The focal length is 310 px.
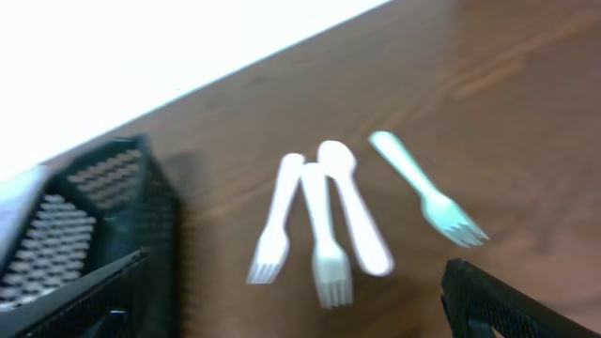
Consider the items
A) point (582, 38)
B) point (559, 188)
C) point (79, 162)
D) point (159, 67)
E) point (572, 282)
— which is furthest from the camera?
point (159, 67)

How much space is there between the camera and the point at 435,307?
208 mm

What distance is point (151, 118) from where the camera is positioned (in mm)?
554

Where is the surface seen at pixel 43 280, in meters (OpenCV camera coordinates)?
(-0.230, 0.102, 0.273)

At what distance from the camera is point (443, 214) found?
0.253 meters

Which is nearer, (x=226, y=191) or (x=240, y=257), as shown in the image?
(x=240, y=257)

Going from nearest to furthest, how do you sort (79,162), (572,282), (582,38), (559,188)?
(572,282)
(559,188)
(79,162)
(582,38)

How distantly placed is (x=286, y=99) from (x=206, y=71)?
0.679ft

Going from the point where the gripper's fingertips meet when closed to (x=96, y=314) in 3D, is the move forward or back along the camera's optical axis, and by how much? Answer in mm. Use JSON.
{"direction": "back", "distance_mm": 24}

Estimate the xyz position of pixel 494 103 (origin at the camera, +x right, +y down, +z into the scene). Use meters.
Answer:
(0.212, -0.069, 0.325)

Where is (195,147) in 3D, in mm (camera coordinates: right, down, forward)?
(-148, -29, 442)

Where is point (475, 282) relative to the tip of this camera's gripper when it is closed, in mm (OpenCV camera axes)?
(46, -5, -17)

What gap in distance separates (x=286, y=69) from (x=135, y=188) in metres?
0.350

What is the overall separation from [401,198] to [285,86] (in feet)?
0.939

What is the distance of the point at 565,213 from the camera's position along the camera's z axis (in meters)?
0.225

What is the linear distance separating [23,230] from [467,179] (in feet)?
1.331

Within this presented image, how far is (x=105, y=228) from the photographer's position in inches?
14.31

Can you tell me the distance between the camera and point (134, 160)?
1.131ft

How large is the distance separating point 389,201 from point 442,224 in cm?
4.9

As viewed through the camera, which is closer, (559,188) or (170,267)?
(559,188)

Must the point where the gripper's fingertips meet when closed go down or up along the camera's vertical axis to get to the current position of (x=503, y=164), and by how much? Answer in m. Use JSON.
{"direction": "up", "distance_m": 0.037}

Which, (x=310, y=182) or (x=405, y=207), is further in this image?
(x=310, y=182)

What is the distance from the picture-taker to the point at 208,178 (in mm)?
382

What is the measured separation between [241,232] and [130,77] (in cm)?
40.0

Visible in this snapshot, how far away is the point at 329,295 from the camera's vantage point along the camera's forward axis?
0.772 ft

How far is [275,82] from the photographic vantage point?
510 mm

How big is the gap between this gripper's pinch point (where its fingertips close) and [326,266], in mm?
167
